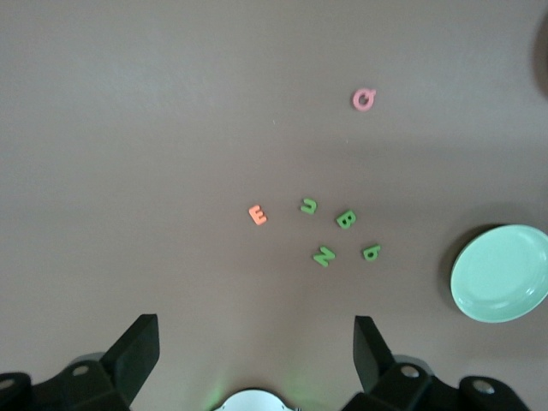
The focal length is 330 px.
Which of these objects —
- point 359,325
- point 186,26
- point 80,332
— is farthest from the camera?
point 80,332

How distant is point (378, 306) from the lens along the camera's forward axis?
65.3cm

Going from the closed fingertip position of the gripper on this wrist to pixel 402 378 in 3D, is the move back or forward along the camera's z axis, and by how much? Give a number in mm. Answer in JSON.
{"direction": "back", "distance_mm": 63}

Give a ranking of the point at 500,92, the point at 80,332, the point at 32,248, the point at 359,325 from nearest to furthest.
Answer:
the point at 359,325
the point at 500,92
the point at 32,248
the point at 80,332

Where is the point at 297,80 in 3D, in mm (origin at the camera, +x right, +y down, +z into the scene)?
(33, -206, 532)

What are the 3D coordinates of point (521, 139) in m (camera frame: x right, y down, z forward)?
(0.423, -0.121, 0.568)

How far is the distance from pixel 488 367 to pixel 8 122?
40.40 inches

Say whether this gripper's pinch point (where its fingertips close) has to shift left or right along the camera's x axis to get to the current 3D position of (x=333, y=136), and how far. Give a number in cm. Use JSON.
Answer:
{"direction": "right", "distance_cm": 10.6}

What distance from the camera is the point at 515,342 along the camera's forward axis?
0.686 metres

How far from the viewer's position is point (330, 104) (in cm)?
54.4

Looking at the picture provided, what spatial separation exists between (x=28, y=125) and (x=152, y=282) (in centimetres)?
33.7

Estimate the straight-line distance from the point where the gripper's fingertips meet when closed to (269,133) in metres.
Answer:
0.434

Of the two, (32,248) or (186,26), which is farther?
(32,248)

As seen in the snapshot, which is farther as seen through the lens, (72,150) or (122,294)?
(122,294)

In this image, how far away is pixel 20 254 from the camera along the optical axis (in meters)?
0.604

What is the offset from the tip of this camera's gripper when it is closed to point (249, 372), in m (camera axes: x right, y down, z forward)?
(-0.047, 0.281, 0.528)

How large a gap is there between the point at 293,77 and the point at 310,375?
0.588 metres

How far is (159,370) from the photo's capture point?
0.686 meters

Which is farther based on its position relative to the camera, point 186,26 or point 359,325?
point 186,26

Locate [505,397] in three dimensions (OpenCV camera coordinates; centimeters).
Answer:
(6.4, 5.3, 9.2)

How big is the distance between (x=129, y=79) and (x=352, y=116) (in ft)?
1.196

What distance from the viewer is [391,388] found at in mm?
97

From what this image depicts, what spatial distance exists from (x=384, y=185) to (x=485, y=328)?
383 mm

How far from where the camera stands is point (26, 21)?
498mm

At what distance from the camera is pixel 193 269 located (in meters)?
0.622

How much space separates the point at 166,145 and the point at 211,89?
12.0 cm

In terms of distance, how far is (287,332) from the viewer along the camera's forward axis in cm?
66.6
